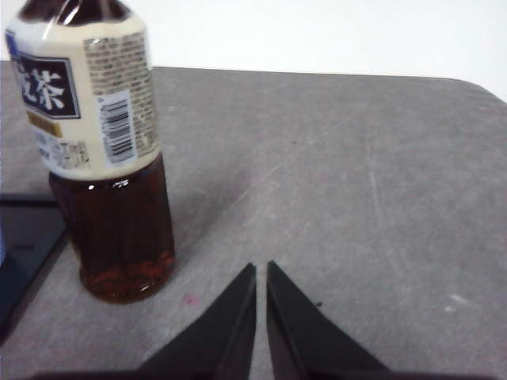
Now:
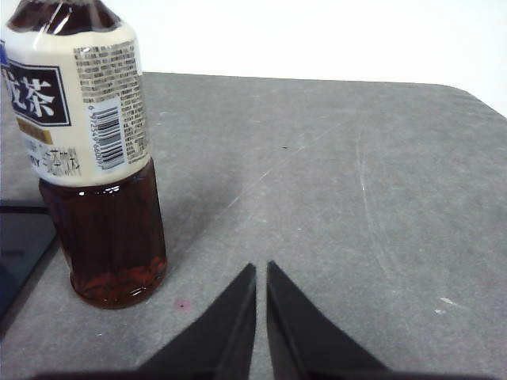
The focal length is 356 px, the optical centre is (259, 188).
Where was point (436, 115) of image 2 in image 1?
[448, 110]
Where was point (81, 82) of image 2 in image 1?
[91, 74]
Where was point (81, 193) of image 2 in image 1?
[91, 187]
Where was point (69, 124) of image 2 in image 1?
[78, 117]
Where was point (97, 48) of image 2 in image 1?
[106, 39]
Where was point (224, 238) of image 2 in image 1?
[232, 233]
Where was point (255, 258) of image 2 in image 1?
[263, 254]
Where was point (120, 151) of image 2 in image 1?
[130, 145]
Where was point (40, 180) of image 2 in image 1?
[50, 173]
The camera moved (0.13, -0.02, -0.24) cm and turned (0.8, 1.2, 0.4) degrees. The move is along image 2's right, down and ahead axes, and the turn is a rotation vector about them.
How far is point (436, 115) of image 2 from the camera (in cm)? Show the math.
Match in image 1: (448, 110)
Lens distortion: small
Without the rotation = (448, 110) rotated by (-0.8, -1.2, -0.4) degrees = (437, 115)
Parallax in x = 437 - 436 = 1 px, too small to triangulate
Depth ≈ 57.1 cm
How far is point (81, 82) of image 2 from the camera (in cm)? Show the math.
Match in image 1: (91, 74)
Lens distortion: small
Without the rotation = (91, 74) rotated by (-0.8, -1.2, -0.4) degrees = (82, 80)
Parallax in y = 80 - 82 = -2 px, too small to triangulate
Depth ≈ 15.8 cm
